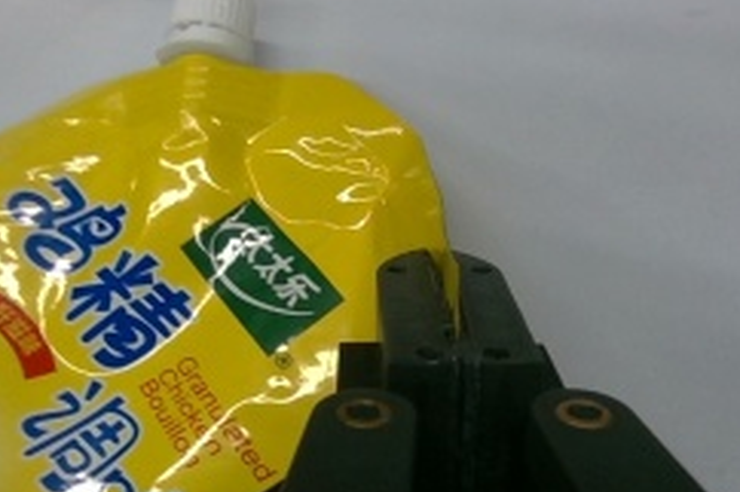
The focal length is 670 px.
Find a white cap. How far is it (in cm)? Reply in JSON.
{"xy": [212, 25], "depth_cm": 14.7}
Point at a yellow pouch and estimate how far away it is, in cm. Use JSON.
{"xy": [32, 352], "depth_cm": 12.9}
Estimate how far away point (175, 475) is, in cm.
12.1
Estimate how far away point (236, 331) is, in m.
0.132
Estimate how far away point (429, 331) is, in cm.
8.5
